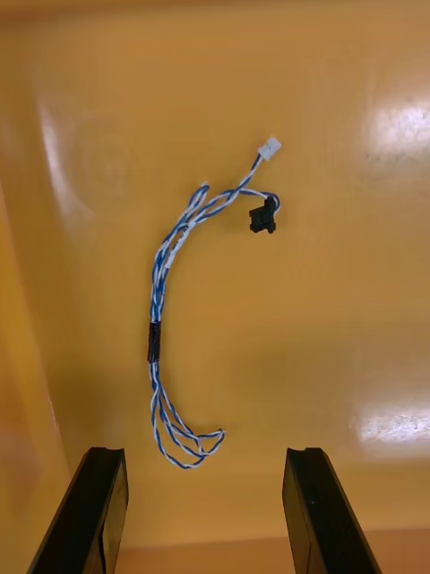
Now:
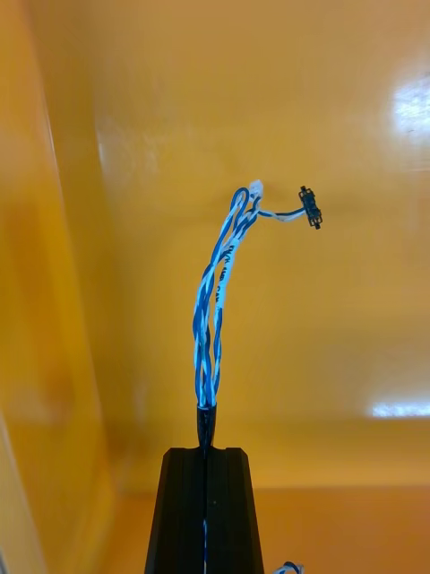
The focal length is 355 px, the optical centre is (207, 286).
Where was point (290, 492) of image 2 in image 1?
[264, 550]
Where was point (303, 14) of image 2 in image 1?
[252, 97]
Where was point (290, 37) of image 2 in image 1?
[241, 118]
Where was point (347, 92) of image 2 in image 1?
[299, 169]
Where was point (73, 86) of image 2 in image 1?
[25, 167]
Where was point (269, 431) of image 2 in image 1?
[240, 491]
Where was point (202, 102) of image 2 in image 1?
[157, 180]
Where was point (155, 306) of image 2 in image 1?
[119, 376]
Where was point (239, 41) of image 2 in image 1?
[191, 122]
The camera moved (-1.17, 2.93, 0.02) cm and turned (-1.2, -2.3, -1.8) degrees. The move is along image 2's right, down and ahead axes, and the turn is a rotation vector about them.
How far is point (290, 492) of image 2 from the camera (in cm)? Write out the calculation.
Same point in image 1: (264, 550)
Lens distortion: small
Corrected for the turn = (264, 550) rotated by (1.2, 2.3, 1.8) degrees = (270, 542)
Disparity in y = 542 − 492 = 50 px
Pixels from centre = 542 − 286 = 256 px
Depth = (focal length × move down − pixels from centre × move ahead) / disparity = (355 × 2.93 − 256 × 0.02) / 50 = (1040.15 − 5.12) / 50 = 1035.03 / 50 = 20.7 cm
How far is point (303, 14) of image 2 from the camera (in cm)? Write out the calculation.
Same point in image 1: (252, 97)
Lens distortion: small
Corrected for the turn = (252, 97) rotated by (1.2, 2.3, 1.8) degrees = (273, 88)
Disparity in y = 88 − 14 = 74 px
Pixels from centre = 88 − 286 = -198 px
Depth = (focal length × move down − pixels from centre × move ahead) / disparity = (355 × 2.93 − (-198) × 0.02) / 74 = (1040.15 − (-3.96)) / 74 = 1044.11 / 74 = 14.1 cm
